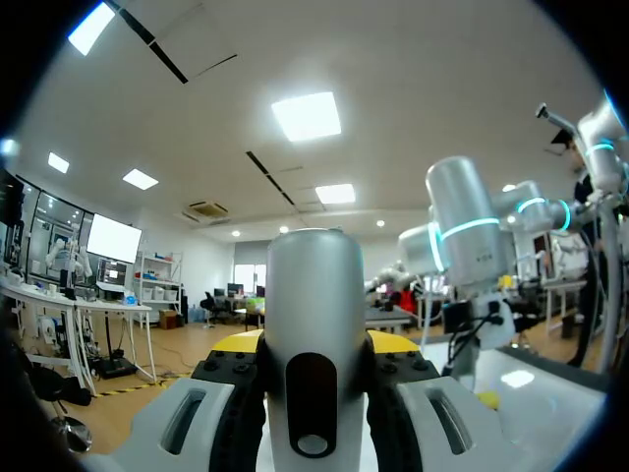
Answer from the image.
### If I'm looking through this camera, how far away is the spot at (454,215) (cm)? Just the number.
23.7

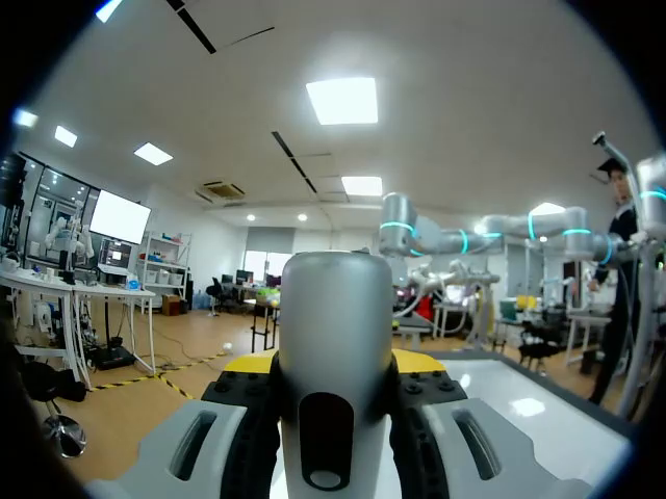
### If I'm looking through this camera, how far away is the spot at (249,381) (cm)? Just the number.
7.5

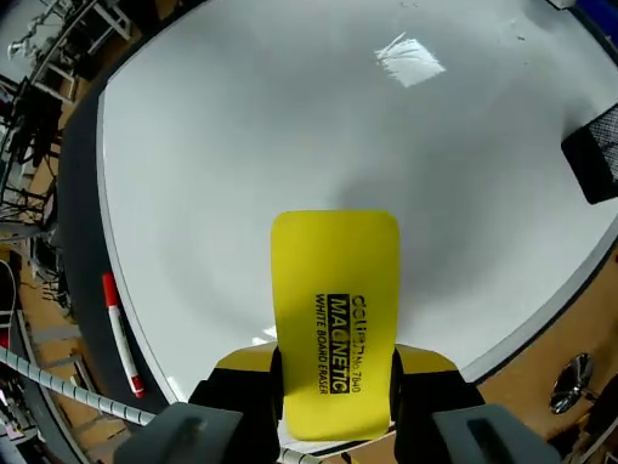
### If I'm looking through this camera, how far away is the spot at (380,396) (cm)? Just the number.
9.2

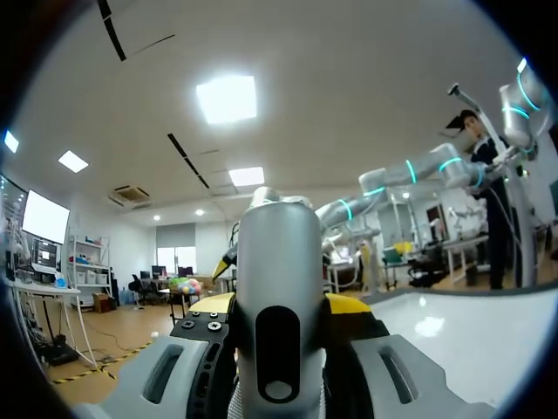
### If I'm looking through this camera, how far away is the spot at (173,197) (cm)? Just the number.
367.9

